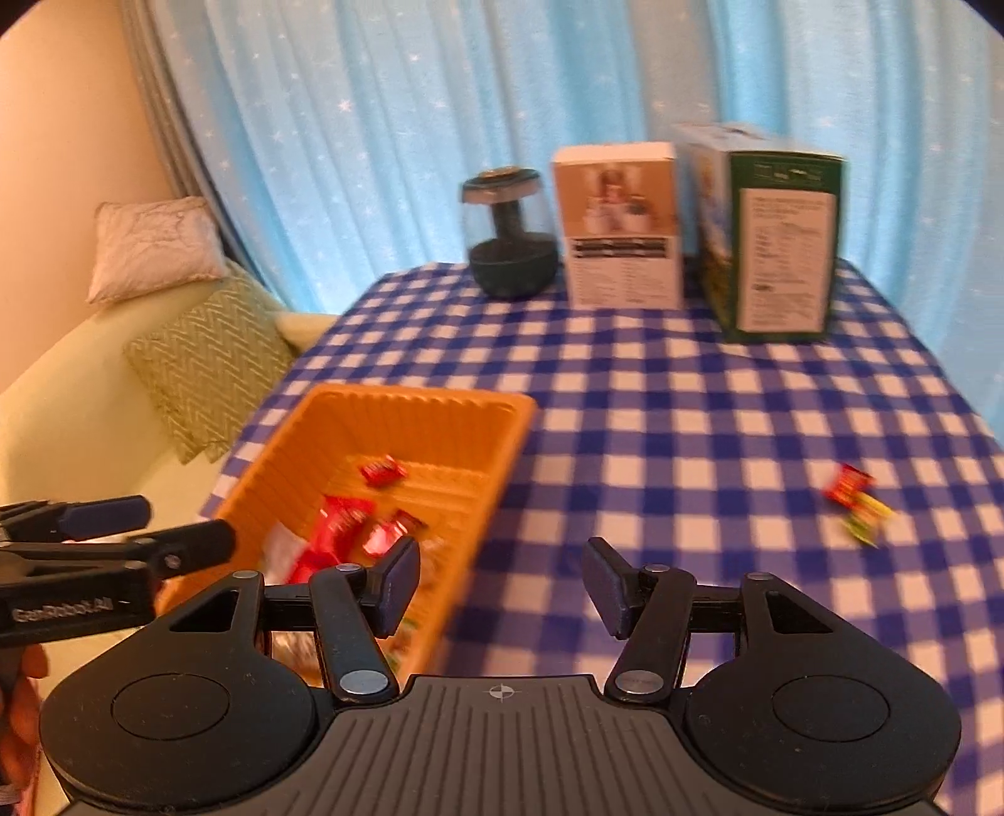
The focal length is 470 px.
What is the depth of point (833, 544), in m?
0.26
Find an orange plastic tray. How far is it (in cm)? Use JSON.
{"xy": [458, 443], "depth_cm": 37.6}
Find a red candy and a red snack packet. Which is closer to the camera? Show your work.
Red candy: at (852, 480), depth ≈ 27.5 cm
Red snack packet: at (384, 471), depth ≈ 38.2 cm
Depths: 27.5 < 38.2
Closer: red candy
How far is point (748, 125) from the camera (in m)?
0.45
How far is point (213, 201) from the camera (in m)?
1.10
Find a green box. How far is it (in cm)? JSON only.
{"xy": [765, 194], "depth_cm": 32.8}
